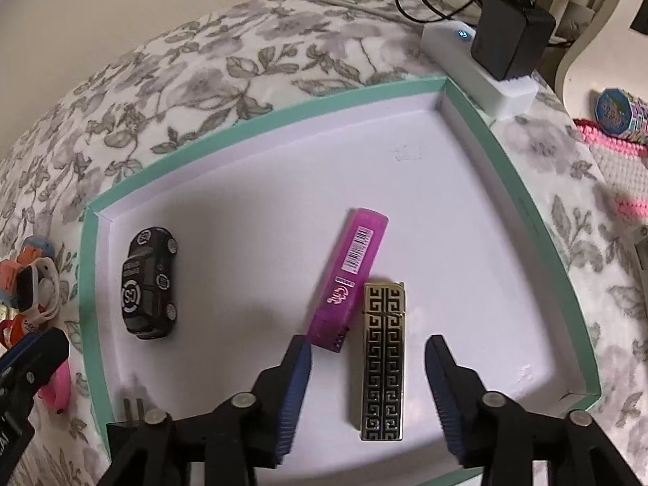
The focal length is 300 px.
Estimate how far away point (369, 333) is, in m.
0.144
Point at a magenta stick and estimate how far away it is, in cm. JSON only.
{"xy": [343, 290], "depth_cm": 15.6}
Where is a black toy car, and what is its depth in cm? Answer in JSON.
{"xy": [148, 303], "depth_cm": 14.0}
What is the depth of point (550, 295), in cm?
15.4
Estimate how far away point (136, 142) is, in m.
0.208
